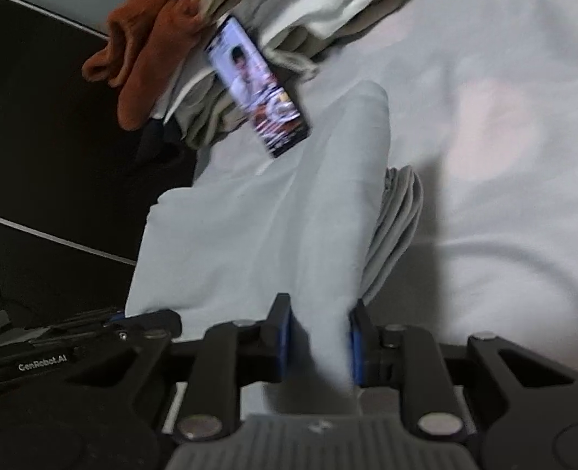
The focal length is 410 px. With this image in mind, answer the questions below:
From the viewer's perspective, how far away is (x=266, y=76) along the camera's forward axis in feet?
1.346

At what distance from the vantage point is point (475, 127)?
0.242m

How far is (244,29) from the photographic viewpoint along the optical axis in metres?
0.405

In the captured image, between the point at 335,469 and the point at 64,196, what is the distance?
1577 mm

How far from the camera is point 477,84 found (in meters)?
0.250

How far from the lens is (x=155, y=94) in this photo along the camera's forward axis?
1.599ft

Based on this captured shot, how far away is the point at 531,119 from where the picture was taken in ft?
0.684

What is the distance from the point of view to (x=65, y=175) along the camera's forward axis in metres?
1.378

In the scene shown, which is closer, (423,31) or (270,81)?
(423,31)

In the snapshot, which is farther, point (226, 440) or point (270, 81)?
point (270, 81)

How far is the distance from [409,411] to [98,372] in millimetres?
62

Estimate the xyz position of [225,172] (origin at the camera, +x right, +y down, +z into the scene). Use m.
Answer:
(-0.086, -0.083, 0.545)

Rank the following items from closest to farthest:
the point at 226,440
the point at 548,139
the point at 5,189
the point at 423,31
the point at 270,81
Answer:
the point at 226,440 < the point at 548,139 < the point at 423,31 < the point at 270,81 < the point at 5,189

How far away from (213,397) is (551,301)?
17.7 cm

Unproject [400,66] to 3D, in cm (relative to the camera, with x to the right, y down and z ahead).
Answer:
(9.1, -14.0, 31.2)

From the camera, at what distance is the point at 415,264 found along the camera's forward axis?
0.249 meters

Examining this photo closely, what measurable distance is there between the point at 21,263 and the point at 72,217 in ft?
0.871

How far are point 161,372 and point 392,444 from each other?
4.9 centimetres

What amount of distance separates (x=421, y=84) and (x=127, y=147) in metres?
1.458

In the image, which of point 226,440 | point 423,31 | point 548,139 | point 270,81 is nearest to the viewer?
point 226,440

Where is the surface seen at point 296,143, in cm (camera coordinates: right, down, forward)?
(0.7, -9.3, 41.4)

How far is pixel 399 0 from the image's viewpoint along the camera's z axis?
0.339 meters

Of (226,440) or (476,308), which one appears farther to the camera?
(476,308)
